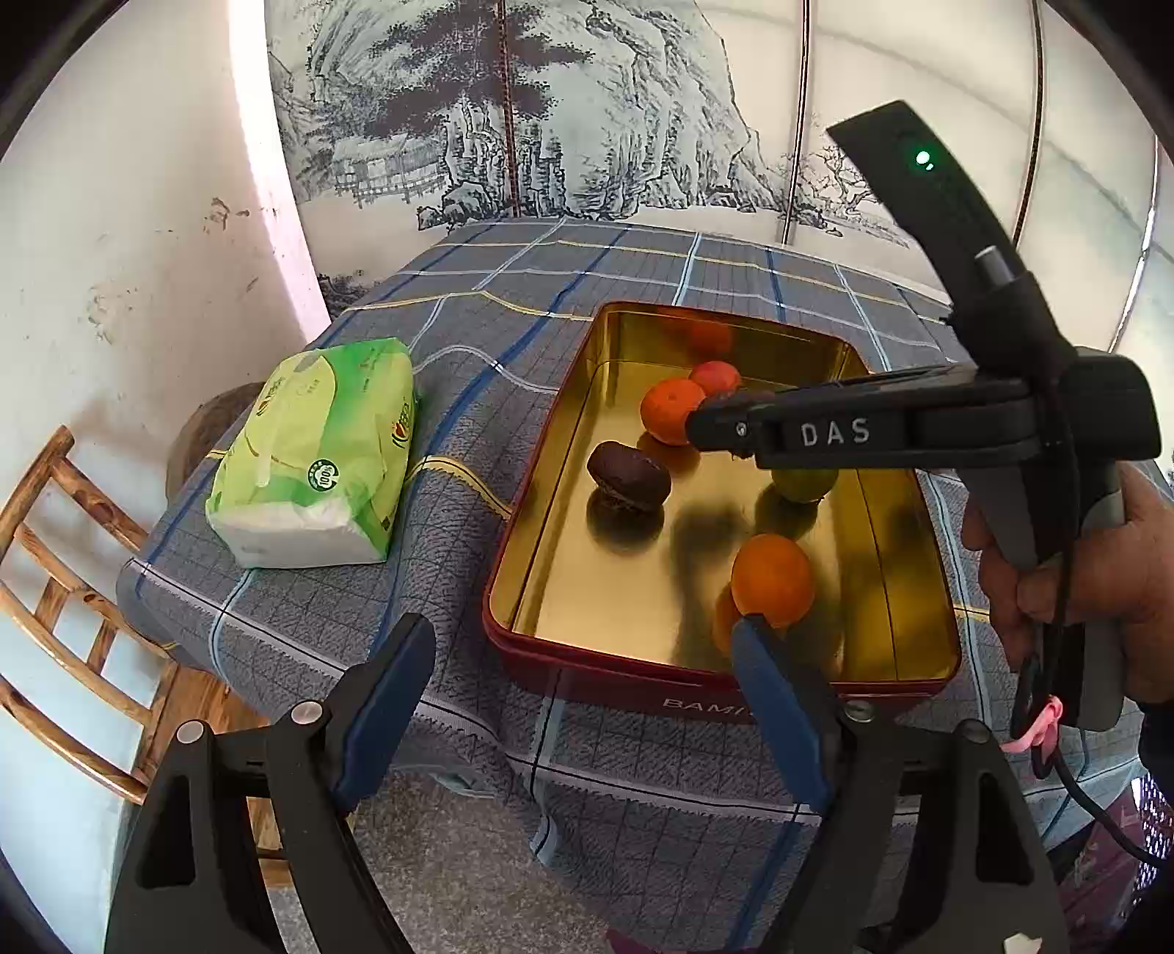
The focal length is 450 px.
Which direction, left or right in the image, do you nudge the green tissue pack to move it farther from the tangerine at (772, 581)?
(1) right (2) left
(2)

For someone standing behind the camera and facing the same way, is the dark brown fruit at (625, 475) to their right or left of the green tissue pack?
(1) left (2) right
(2)

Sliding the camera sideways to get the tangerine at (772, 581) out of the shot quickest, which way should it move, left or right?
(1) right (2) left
(2)

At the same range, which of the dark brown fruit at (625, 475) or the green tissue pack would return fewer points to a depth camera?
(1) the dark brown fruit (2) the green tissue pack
(1)

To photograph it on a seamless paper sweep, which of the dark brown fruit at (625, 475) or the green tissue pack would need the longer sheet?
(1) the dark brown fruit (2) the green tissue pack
(2)

